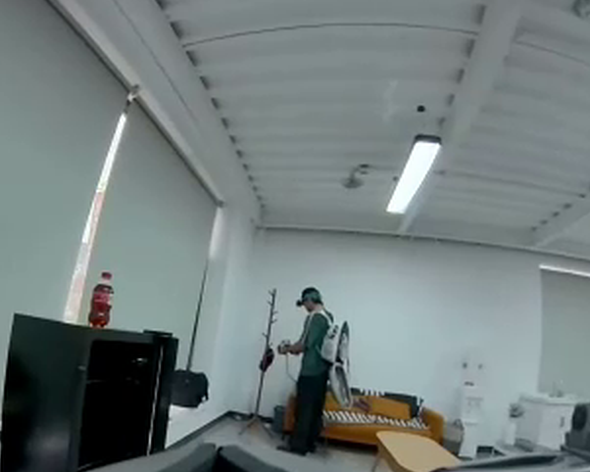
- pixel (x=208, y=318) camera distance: 302.6 centimeters
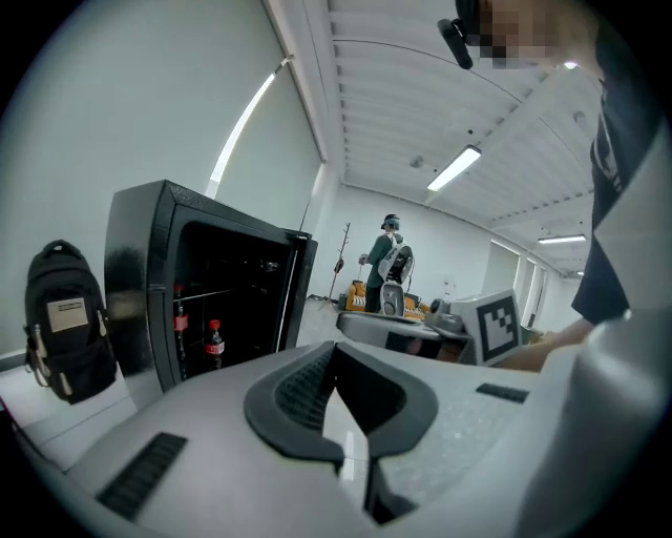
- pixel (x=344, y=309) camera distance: 324.4 centimeters
